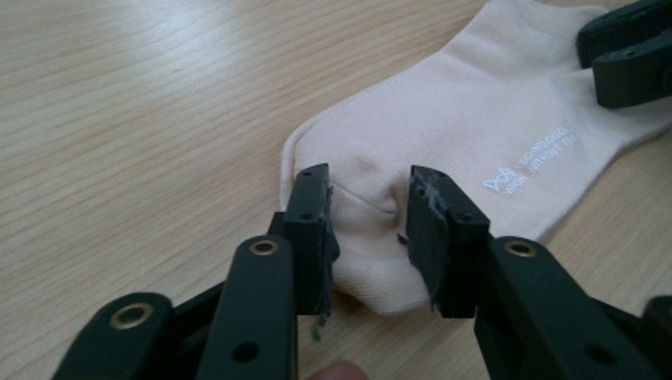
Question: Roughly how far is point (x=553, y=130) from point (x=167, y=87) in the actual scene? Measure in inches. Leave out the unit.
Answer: 6.0

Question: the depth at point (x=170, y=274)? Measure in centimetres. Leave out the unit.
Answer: 10.3

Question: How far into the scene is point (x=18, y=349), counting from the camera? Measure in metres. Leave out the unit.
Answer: 0.090

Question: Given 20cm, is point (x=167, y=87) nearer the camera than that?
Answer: Yes

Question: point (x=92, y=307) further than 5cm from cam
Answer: Yes

